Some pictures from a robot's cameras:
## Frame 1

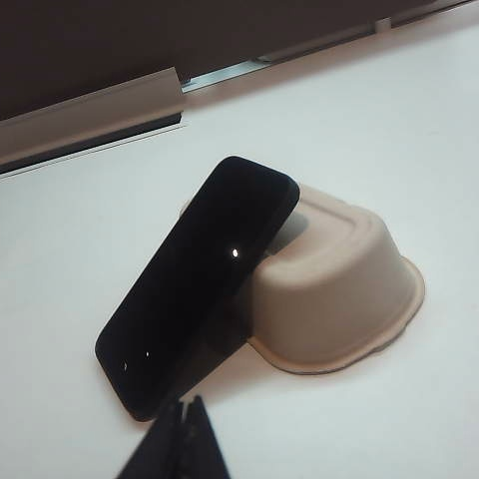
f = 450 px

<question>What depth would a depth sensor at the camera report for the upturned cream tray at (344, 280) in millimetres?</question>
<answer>237</answer>
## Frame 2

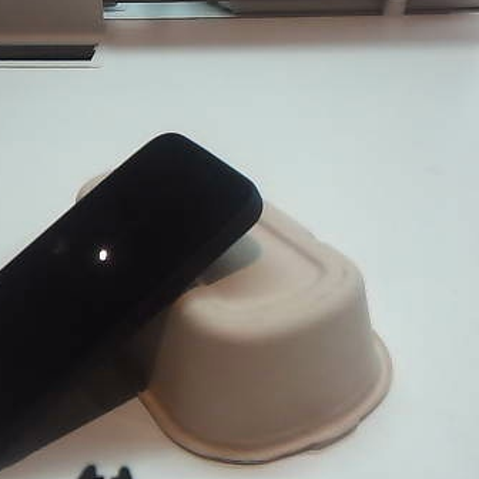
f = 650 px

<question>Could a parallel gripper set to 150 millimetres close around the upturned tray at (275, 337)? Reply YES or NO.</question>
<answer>YES.</answer>
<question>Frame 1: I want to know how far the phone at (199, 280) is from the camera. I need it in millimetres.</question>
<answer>259</answer>
